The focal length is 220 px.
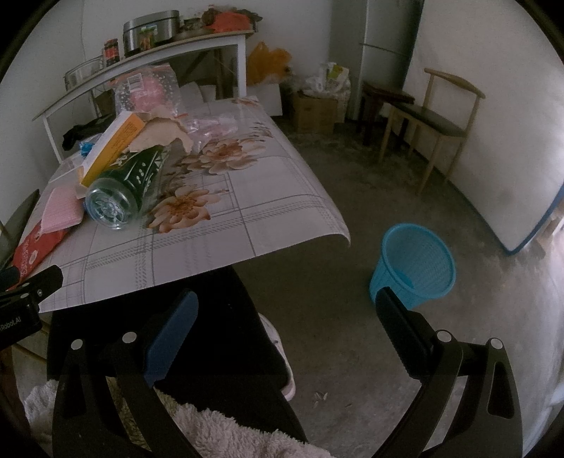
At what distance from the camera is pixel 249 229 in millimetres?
208

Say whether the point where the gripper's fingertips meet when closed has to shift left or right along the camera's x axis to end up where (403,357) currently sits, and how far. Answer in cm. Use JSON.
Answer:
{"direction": "right", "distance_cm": 4.7}

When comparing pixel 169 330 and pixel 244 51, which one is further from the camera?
pixel 244 51

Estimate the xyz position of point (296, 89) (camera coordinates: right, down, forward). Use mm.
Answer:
(60, -1061, 1363)

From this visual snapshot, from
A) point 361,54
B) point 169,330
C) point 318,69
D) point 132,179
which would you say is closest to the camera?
point 169,330

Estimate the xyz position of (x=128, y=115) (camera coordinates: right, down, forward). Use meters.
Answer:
(-0.203, -0.148, 0.187)

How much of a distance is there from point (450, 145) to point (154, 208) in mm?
1498

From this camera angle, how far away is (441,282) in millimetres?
474

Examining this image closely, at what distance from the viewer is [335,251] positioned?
749mm

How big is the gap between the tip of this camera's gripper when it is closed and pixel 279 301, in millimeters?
519

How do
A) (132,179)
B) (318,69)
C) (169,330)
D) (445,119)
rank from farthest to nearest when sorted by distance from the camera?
(318,69), (445,119), (132,179), (169,330)

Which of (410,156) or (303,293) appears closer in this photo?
(303,293)

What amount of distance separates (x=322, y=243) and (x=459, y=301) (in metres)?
0.585

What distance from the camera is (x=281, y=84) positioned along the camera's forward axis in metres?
1.492

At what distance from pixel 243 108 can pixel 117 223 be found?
1.399 ft

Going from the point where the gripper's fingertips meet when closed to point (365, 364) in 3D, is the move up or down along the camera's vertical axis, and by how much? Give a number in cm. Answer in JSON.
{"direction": "down", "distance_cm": 32.6}

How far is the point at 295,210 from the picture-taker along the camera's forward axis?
0.745ft

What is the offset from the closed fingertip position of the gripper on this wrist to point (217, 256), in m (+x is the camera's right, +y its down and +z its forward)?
(-0.065, -0.015, 0.057)

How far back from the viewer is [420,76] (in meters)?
1.074

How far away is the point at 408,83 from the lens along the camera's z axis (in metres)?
1.218

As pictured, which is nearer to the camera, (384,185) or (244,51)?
(244,51)

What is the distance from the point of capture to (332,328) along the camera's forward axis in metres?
0.565

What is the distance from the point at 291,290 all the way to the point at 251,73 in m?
1.608

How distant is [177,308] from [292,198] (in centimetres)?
18.1

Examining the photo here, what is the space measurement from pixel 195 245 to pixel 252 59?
67.44 inches

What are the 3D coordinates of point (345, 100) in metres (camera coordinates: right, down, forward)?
(0.460, -1.062, 1.475)

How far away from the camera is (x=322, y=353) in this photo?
517 millimetres
